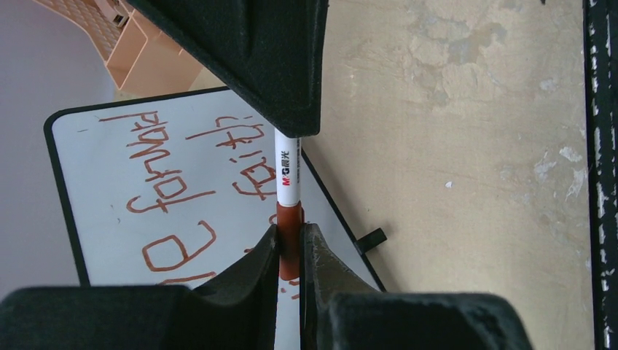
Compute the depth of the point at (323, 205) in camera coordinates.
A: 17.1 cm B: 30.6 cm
B
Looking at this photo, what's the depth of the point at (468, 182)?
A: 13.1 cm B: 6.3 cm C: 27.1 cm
C
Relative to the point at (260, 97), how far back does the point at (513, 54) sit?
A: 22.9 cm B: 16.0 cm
B
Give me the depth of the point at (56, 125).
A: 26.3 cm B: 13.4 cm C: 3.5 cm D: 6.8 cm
A
